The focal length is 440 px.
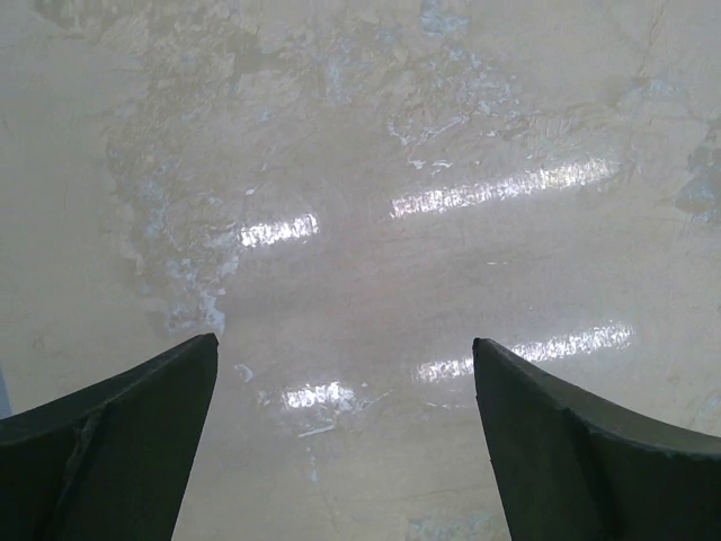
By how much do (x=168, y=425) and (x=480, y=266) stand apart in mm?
234

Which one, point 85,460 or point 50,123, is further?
point 50,123

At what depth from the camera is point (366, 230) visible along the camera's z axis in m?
0.300

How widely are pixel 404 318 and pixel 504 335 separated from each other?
0.070 metres

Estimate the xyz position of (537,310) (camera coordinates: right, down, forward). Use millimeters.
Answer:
(118, 25, 303)

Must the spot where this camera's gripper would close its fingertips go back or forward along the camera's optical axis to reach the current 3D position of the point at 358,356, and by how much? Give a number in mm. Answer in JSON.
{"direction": "forward", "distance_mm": 156}

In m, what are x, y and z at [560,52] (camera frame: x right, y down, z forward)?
(0.131, -0.150, 0.295)

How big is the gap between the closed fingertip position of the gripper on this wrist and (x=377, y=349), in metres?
0.159

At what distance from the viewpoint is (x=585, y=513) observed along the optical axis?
7.3 centimetres

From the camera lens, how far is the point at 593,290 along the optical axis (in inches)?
11.91

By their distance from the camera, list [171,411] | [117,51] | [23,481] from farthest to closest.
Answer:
1. [117,51]
2. [171,411]
3. [23,481]

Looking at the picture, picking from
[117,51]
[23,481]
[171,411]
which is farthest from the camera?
[117,51]

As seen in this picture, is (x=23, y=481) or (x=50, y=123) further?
(x=50, y=123)

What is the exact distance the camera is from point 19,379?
0.304m

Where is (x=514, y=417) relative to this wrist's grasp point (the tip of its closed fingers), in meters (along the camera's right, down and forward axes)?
(0.044, 0.011, -0.041)

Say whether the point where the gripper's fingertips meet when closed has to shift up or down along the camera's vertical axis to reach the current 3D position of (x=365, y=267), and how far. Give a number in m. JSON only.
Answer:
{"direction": "up", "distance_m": 0.029}

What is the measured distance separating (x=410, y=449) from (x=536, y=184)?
203 millimetres

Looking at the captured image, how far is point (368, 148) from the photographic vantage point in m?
0.297

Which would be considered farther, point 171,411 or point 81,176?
point 81,176

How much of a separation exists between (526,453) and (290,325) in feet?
0.731

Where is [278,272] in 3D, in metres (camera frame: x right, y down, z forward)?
(-0.061, -0.001, 0.301)

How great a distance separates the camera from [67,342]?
302mm

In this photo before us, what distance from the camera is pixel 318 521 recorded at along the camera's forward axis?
1.015 feet

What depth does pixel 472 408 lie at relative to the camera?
30.6 cm

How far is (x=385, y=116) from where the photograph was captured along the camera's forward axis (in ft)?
0.972

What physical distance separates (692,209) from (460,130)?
0.170 meters

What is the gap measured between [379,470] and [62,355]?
0.235 m
